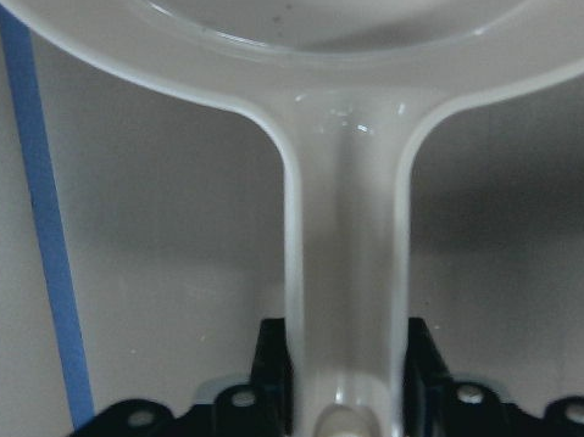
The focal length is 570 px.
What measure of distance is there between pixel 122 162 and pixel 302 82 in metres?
0.072

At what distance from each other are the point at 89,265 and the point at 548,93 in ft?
0.560

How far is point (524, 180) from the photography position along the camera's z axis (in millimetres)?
198

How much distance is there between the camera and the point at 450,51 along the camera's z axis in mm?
184

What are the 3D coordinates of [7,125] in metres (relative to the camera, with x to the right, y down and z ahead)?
(-0.096, -0.031, 0.194)

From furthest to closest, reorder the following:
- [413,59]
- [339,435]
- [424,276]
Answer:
1. [424,276]
2. [413,59]
3. [339,435]

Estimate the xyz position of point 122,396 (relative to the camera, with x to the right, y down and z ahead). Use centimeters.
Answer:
(-6.5, 6.8, 22.0)

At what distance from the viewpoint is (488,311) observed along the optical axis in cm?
21.1

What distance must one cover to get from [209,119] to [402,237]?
0.082 metres

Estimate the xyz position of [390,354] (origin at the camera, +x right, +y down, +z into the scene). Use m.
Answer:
(0.025, 0.035, 0.147)

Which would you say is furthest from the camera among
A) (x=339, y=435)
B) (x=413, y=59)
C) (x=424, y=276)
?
(x=424, y=276)

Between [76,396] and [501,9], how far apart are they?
0.681 feet

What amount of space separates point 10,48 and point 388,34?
4.90 inches

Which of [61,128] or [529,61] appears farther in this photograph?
[61,128]

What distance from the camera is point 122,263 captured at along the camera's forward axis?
206 millimetres

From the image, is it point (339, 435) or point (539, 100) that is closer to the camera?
point (339, 435)

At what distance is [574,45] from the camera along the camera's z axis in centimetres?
15.1

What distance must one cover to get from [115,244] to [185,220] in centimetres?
2.7

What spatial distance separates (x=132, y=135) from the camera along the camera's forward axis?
0.194 meters

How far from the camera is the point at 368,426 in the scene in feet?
0.493

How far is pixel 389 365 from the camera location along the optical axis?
0.483 feet

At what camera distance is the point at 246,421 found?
10.3cm

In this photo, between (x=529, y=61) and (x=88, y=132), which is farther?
(x=88, y=132)
